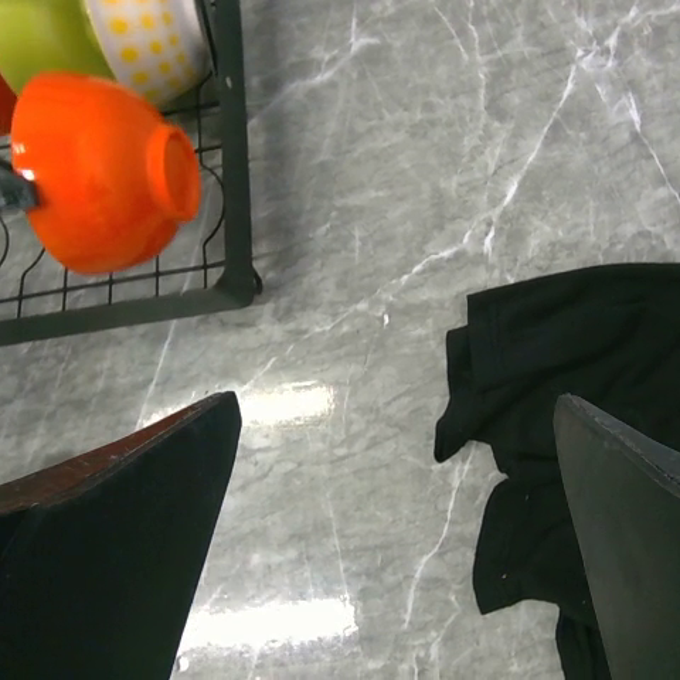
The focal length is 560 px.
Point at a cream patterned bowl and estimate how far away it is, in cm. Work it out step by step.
Position in the image: (152, 41)
Endpoints: (104, 53), (208, 53)
Size in pixels = 208 - 104 = 104 px
True size: about 6.7 cm
Distance from the camera = focal length * true size / size in pixels = 560 * 6.7 / 104 = 36.1 cm
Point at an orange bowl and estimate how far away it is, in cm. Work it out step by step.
Position in the image: (114, 170)
Endpoints: (80, 75), (134, 264)
Size in pixels = sqrt((134 - 80)^2 + (264 - 75)^2) = 197 px
True size: about 9.6 cm
Distance from the camera = focal length * true size / size in pixels = 560 * 9.6 / 197 = 27.3 cm
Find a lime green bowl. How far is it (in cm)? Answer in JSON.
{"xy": [31, 36], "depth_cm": 35.4}
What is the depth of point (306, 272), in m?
0.408
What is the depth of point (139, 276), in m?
0.417
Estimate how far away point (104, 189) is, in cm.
27.0
